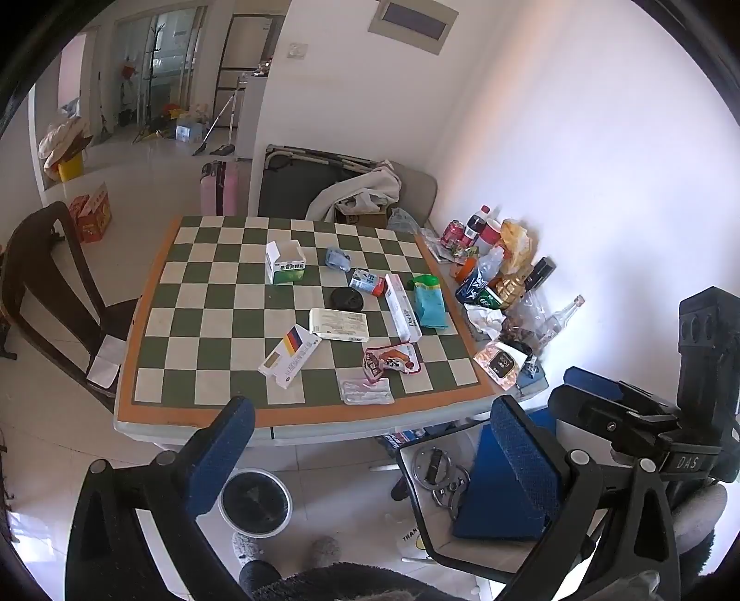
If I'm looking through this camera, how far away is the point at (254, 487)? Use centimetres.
Approximately 82.3 centimetres
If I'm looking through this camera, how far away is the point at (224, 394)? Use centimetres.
Approximately 48.7 centimetres
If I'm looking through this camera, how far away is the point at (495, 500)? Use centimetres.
Approximately 68.6 centimetres
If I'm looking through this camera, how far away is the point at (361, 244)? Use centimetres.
Approximately 93.8 centimetres
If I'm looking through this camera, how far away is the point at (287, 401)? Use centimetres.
Approximately 52.9 centimetres
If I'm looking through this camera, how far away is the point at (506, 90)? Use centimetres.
Approximately 85.1 centimetres
